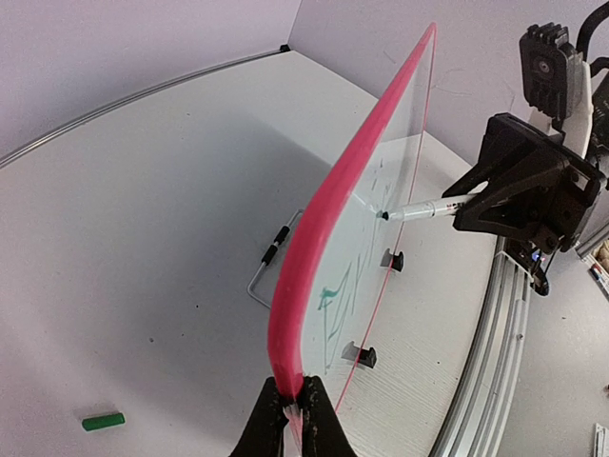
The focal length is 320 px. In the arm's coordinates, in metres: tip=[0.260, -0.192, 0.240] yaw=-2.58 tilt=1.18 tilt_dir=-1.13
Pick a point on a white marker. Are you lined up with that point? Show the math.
White marker: pixel (444, 207)
Where the gripper would land if it went straight down: (297, 386)
Error right in the picture: about 0.084 m
Error up in the picture: about 0.094 m
Picture right, in the arm's axes = (cos(yaw), sin(yaw)) = (cos(-2.58), sin(-2.58)) = (-0.846, -0.533)
Picture up, in the arm's axes = (-sin(yaw), cos(yaw)) = (0.533, -0.846)
Move = error right * picture right + error up * picture up = 0.084 * (-0.846, -0.533) + 0.094 * (0.533, -0.846) = (-0.021, -0.124) m
Goal = tip + move = (0.260, -0.192) + (-0.021, -0.124) = (0.239, -0.316) m
Distance to move = sqrt((-0.021)^2 + (-0.124)^2) = 0.126 m
Lined up (within 0.02 m)? 0.126 >= 0.02, so no
